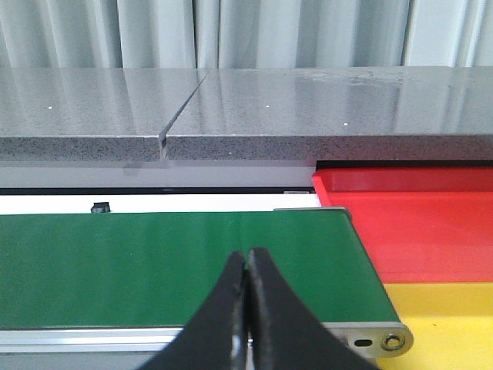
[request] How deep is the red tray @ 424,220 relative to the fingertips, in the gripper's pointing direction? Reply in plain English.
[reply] That'd be 0.334 metres.
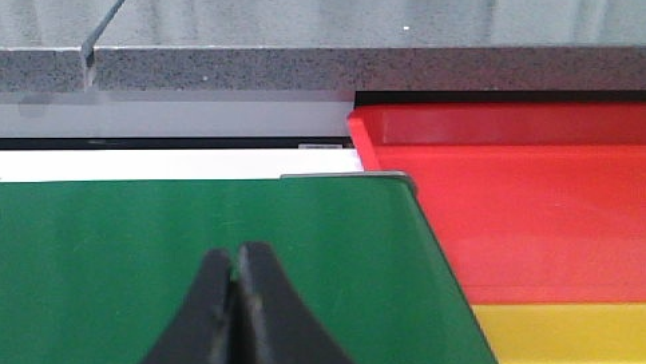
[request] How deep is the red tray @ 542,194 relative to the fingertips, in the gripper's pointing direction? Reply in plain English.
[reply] That'd be 0.333 metres.
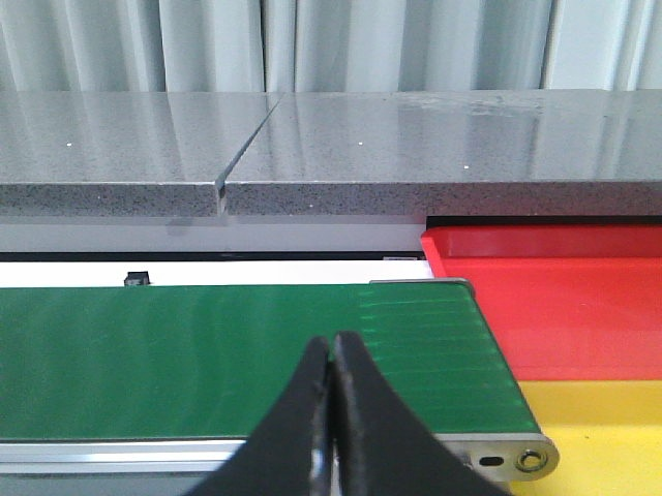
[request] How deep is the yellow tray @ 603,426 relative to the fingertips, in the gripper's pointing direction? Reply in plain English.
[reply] That'd be 0.164 metres.
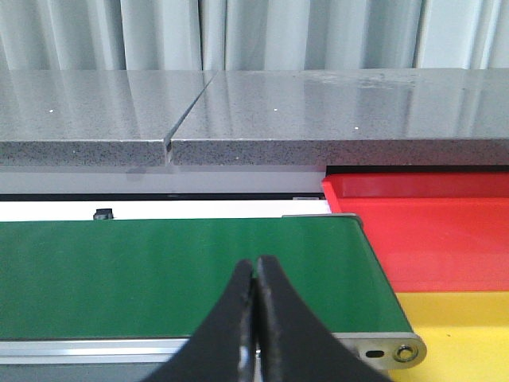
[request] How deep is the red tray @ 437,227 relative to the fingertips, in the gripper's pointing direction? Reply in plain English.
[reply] That'd be 0.334 metres.
